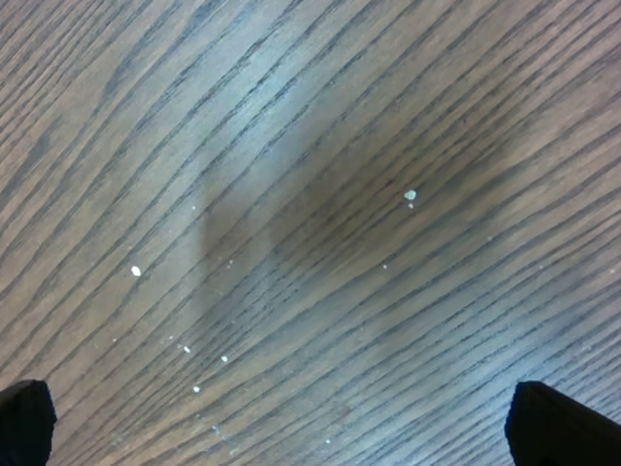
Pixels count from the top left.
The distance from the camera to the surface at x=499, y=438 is 210 mm.
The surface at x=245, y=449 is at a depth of 215 mm.
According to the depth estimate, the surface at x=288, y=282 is 198 mm from the camera.
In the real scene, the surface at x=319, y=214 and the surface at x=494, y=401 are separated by 109 mm, point to point.
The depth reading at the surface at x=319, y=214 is 191 mm.
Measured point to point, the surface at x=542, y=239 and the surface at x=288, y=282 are 100 mm apart.
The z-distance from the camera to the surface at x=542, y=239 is 191 mm.
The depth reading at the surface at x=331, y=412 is 210 mm.
